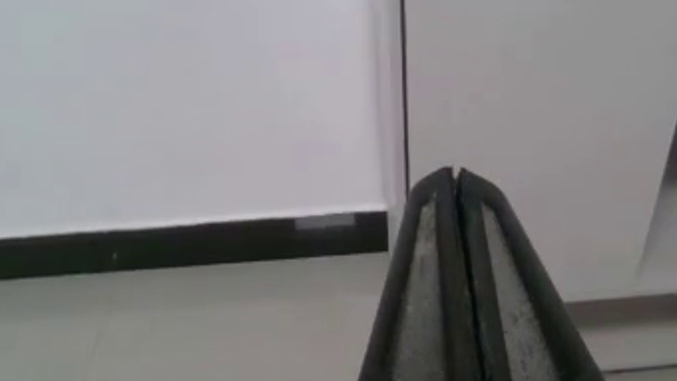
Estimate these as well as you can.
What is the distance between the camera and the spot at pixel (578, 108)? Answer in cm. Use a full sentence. From the lens, the spot at pixel (578, 108) is about 47.8 cm away.
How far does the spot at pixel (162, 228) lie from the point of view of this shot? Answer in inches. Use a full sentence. In this image, the depth of the spot at pixel (162, 228) is roughly 31.5 in.
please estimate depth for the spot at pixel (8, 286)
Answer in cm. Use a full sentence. In camera coordinates, the spot at pixel (8, 286) has a depth of 82.8 cm.
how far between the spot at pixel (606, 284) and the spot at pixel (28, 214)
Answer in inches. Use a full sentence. In the real scene, the spot at pixel (606, 284) and the spot at pixel (28, 214) are separated by 25.4 in, point to point.
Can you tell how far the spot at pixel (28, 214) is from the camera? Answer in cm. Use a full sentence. The spot at pixel (28, 214) appears at a camera distance of 79.2 cm.
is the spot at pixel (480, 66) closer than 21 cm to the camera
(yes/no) no
